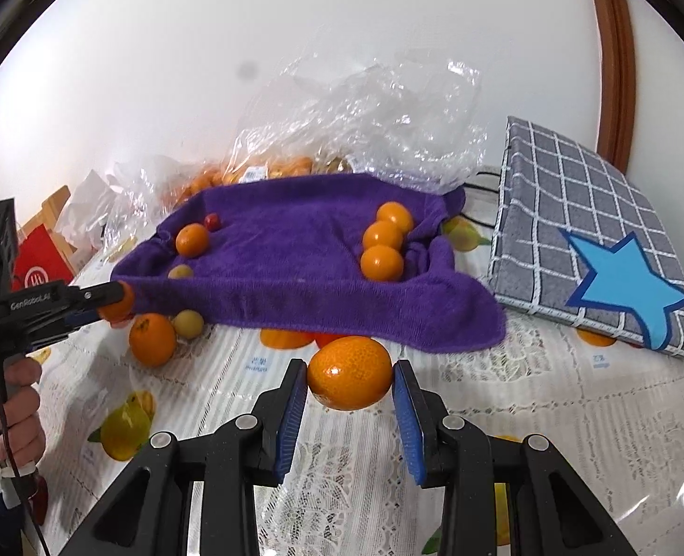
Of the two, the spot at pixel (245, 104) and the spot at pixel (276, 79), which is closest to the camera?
spot at pixel (276, 79)
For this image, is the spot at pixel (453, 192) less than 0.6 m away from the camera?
Yep
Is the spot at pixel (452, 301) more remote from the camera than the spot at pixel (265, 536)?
Yep
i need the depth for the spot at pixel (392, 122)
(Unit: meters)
0.337
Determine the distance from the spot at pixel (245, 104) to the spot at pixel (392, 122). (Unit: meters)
0.310
